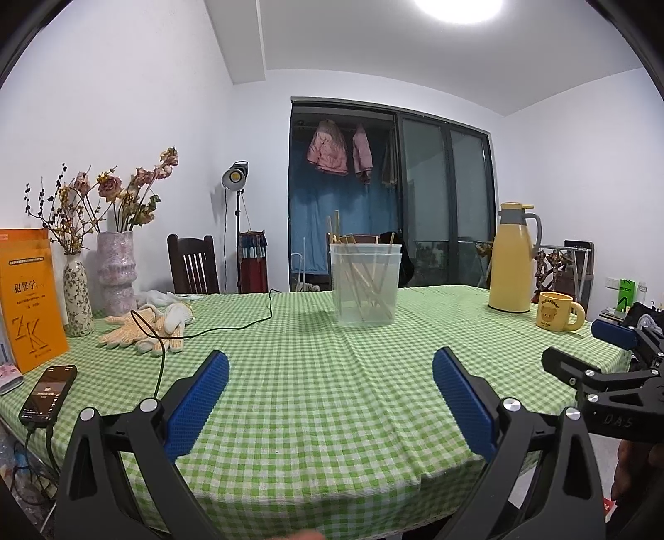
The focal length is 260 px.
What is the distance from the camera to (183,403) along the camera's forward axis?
70 millimetres

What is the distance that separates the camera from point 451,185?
7.879 ft

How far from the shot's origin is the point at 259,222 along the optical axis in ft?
6.833

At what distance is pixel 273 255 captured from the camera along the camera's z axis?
7.057 ft

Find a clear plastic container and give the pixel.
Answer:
[365,285]

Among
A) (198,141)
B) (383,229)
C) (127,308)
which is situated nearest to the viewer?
(127,308)

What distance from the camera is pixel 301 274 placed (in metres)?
3.399

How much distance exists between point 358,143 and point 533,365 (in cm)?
289.5

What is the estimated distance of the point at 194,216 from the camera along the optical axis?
56.38 inches

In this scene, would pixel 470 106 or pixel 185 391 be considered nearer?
pixel 185 391

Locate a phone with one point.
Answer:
(47,393)

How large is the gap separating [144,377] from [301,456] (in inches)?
10.47

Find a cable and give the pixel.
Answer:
(162, 352)

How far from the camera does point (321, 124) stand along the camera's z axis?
2625 millimetres

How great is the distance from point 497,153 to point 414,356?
320.7 cm

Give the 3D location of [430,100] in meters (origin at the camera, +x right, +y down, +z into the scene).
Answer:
(1.129, -1.978, 2.140)

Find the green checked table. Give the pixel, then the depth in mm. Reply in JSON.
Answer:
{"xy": [315, 398], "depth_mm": 280}

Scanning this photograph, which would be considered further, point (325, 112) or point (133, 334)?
point (325, 112)

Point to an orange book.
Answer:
(27, 299)

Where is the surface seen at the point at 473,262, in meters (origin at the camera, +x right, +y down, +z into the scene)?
(1.668, -0.203, 2.607)

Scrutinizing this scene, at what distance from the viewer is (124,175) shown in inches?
25.54

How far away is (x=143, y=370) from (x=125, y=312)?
1.257 ft
